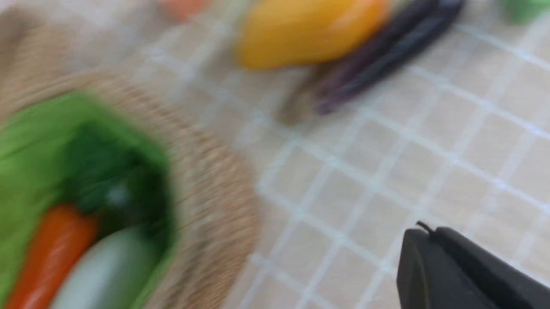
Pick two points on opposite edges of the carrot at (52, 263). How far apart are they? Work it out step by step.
True span ≈ 3.3 cm
Edge pixels: (27, 251), (69, 272)
Span in the image = sqrt((69 - 27)^2 + (272 - 251)^2) = 47 px
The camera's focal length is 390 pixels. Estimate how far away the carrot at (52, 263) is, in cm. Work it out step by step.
Distance from the camera = focal length * true span / span in the image = 390 * 3.3 / 47 = 27.4 cm
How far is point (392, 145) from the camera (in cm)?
32.1
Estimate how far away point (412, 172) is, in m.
0.314
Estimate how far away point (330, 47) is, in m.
0.295
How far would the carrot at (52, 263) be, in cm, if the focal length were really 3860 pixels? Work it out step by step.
Distance from the camera = focal length * true span / span in the image = 3860 * 3.3 / 47 = 271.0 cm
